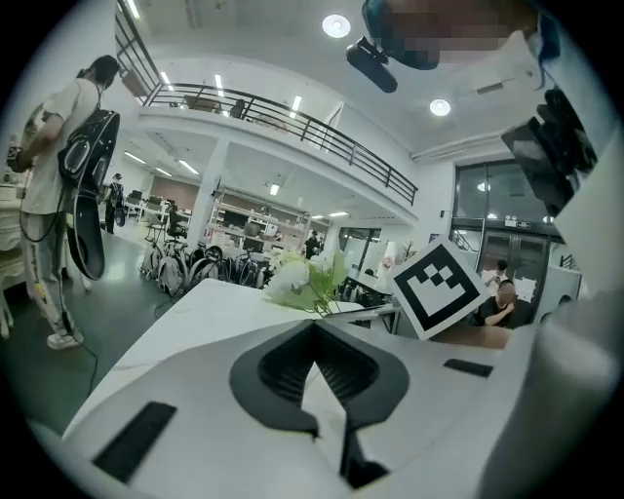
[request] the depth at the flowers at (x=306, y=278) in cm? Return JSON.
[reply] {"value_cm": 21}
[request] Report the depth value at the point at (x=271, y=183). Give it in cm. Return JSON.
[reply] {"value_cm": 411}
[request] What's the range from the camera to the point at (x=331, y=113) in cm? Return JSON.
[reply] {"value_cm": 380}
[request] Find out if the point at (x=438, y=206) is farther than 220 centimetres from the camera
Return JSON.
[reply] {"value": true}
